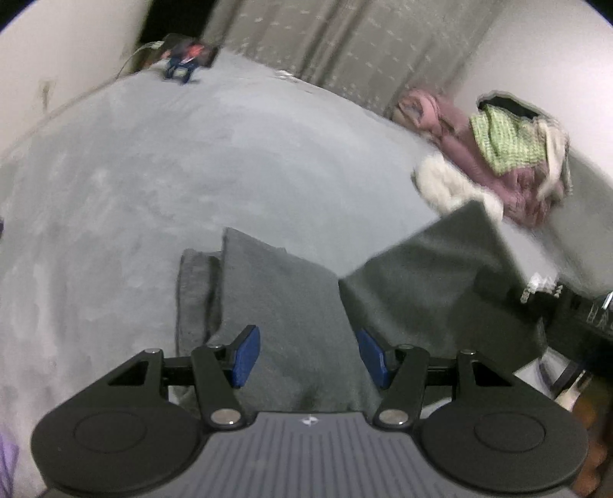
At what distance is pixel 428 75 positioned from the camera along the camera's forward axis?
6.630 feet

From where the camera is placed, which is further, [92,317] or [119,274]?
[119,274]

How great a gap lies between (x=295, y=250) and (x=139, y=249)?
0.511ft

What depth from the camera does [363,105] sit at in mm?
2197

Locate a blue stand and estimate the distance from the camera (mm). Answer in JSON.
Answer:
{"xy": [177, 63], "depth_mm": 531}

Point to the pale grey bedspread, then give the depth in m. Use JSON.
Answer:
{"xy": [153, 184], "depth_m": 0.260}

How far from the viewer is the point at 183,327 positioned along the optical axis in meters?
0.182

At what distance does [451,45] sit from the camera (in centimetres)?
176.8

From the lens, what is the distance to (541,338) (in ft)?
0.521

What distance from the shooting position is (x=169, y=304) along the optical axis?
189 mm

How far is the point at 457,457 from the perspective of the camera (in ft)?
0.137

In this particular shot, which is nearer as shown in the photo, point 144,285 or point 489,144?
point 144,285

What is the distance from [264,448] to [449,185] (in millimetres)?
770

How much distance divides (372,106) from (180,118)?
230.5 centimetres

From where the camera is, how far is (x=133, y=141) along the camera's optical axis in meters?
0.289

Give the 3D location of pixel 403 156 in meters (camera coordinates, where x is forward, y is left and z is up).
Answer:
(0.891, -0.325, 0.372)

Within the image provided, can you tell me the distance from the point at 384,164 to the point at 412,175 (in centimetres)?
12.0

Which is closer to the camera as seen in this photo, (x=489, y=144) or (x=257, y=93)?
(x=257, y=93)

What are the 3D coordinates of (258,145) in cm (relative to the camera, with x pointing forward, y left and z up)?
(43.8, 8.3, 19.7)

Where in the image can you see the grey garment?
[284, 307]
